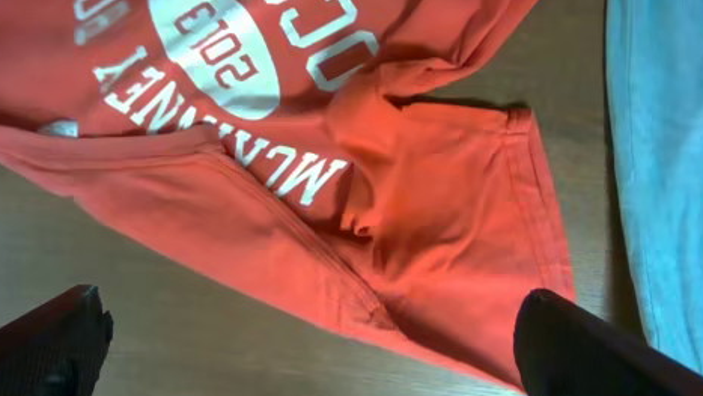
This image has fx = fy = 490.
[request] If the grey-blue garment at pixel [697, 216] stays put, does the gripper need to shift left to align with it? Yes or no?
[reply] No
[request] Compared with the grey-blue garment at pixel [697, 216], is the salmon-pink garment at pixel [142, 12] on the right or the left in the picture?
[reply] left
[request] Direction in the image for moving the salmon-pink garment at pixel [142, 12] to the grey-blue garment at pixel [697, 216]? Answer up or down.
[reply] down
